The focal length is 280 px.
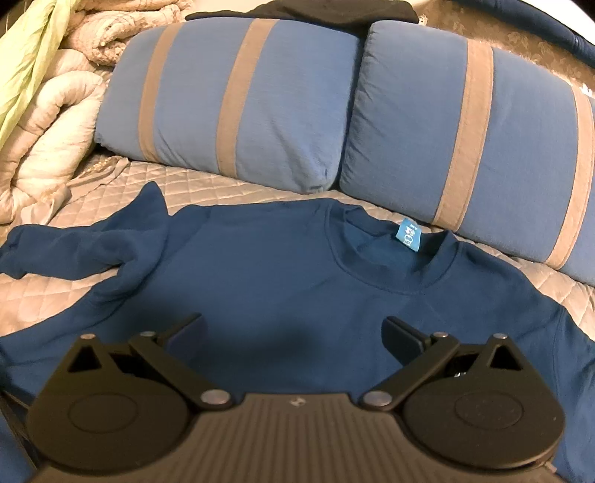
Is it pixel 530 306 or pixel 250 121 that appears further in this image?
pixel 250 121

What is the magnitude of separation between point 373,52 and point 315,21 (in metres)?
0.125

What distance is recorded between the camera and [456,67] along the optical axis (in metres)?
0.282

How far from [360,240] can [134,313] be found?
0.260m

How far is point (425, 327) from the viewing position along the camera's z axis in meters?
0.236

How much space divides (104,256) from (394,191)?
1.287 ft

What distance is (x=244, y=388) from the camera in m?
0.186

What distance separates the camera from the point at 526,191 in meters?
0.290

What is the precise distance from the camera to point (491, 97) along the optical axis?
272 millimetres

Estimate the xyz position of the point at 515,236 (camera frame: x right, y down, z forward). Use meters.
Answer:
(0.329, -0.025, 0.321)

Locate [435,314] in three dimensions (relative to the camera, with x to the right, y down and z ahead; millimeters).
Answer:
(140, 62, 249)

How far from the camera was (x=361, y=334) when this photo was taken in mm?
231

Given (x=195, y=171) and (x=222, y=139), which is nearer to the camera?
(x=222, y=139)

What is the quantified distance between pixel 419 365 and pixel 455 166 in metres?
0.355

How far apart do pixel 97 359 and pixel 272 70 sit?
44.7cm

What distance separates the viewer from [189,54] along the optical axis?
38.6 cm

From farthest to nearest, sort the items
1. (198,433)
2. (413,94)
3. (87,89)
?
(87,89) → (413,94) → (198,433)

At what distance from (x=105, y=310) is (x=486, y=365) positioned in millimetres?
287

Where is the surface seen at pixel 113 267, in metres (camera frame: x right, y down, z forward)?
(-0.211, 0.016, 0.270)

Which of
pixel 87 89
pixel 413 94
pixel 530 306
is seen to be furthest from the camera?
pixel 87 89

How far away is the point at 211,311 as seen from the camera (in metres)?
0.241

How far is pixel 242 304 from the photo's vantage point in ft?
0.821
